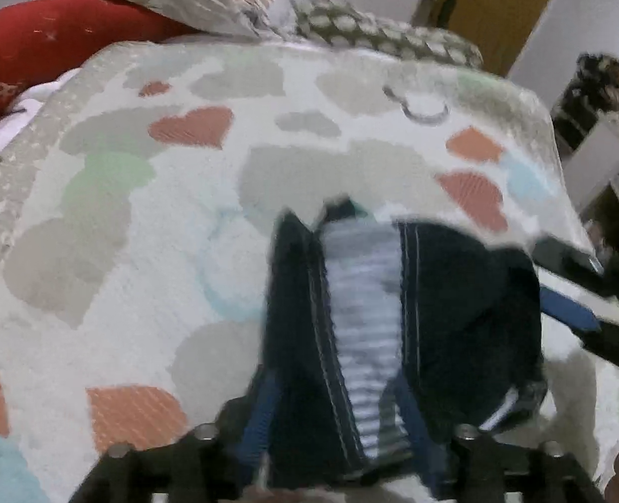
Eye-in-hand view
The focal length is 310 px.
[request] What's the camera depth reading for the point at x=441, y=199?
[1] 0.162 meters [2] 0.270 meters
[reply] [2] 0.270 meters
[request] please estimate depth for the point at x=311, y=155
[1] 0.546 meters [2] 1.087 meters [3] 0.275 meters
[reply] [3] 0.275 meters
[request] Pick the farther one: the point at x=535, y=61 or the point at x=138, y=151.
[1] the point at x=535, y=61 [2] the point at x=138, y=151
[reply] [1] the point at x=535, y=61
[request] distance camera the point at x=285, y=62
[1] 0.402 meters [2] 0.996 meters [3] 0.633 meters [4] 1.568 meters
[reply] [1] 0.402 meters
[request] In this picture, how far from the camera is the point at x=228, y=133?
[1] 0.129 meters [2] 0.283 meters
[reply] [2] 0.283 meters
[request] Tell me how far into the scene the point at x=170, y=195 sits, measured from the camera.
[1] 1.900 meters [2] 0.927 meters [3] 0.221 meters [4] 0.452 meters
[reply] [3] 0.221 meters
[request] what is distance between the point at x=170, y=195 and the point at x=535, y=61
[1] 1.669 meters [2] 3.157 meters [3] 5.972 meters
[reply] [2] 3.157 meters
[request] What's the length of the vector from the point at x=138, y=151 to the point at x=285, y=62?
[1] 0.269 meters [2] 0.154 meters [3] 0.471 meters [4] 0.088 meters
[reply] [1] 0.269 meters
